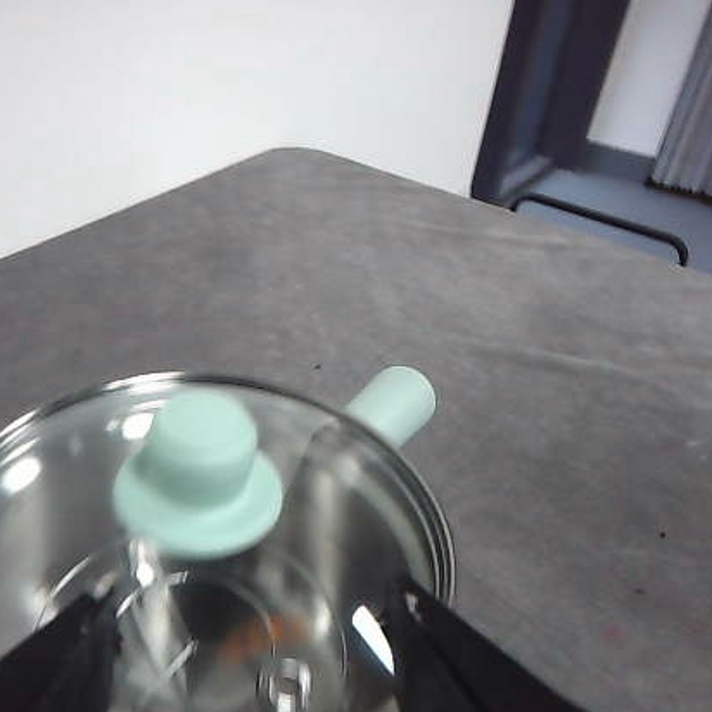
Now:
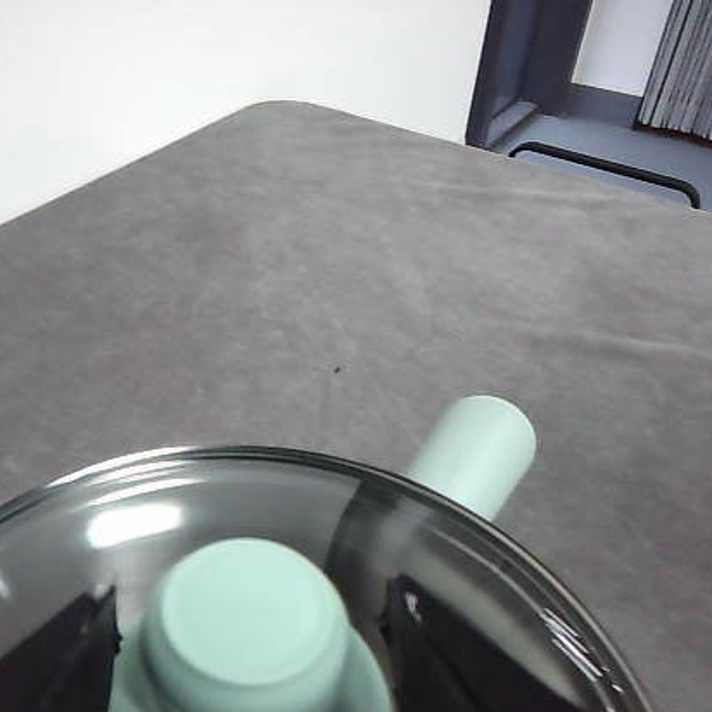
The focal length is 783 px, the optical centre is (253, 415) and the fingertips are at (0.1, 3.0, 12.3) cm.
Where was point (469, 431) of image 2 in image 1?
[385, 388]
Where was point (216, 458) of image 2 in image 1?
[204, 381]
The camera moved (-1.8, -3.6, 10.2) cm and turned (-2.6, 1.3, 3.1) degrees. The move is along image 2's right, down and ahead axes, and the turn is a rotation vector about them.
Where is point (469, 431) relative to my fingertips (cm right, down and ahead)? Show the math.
Match in image 1: (385, 388)
Lens distortion: small
Without the rotation = (385, 388) rotated by (2.6, -1.3, -3.1) degrees = (365, 346)
Disparity in x = 365 - 469 = -104 px
Pixels from centre = 365 - 253 = 112 px
Depth = (focal length · move right - pixels from centre · move ahead) / disparity = (783 · (-1.8) - 112 · 10.2) / (-104) = (-1409.4 - 1142.4) / (-104) = -2551.8 / (-104) = 24.5 cm
Right of the camera = (x - centre x) · depth / focal length = (469 - 253) · 24.5 / 783 = 6.8 cm
Down from the camera = (y - centre y) · depth / focal length = (431 - 415) · 24.5 / 783 = 0.5 cm
From the fingertips = (right, down, depth) - fingertips = (6.8, 0.5, 24.5) - (0.1, 3.0, 12.3) = (6.7, -2.5, 12.2) cm
If I closed now, would that point be between the fingertips? no
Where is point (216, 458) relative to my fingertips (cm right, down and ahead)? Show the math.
Match in image 1: (204, 381)
Lens distortion: small
Without the rotation = (204, 381) rotated by (2.6, -1.3, -3.1) degrees = (183, 348)
Disparity in y = 348 - 458 = -110 px
Pixels from centre = 348 - 415 = -67 px
Depth = (focal length · move down - pixels from centre · move ahead) / disparity = (783 · (-3.6) - (-67) · 10.2) / (-110) = (-2818.8 - (-683.4)) / (-110) = -2135.4 / (-110) = 19.4 cm
Right of the camera = (x - centre x) · depth / focal length = (216 - 253) · 19.4 / 783 = -0.9 cm
Down from the camera = (y - centre y) · depth / focal length = (458 - 415) · 19.4 / 783 = 1.1 cm
From the fingertips = (right, down, depth) - fingertips = (-0.9, 1.1, 19.4) - (0.1, 3.0, 12.3) = (-1.0, -1.9, 7.1) cm
If I closed now, would that point be between the fingertips? no
